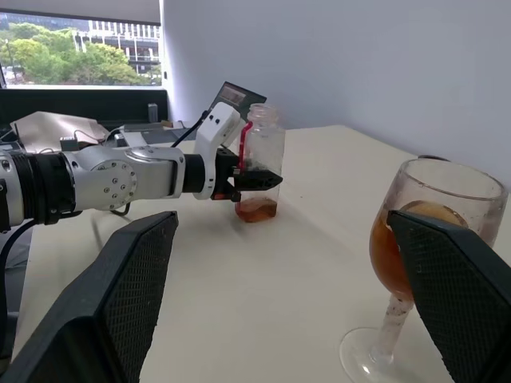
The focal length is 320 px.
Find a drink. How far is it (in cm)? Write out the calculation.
Position in the image: (254, 209)
Endpoints: (236, 210), (275, 210)
Size in the image = 275 - 236 = 39 px
Actual size ≈ 5.6 cm
Distance = focal length × actual size / size in the image = 320 × 5.6 / 39 = 45.9 cm
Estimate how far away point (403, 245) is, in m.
0.097
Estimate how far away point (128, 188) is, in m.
0.311
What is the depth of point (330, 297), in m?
0.321
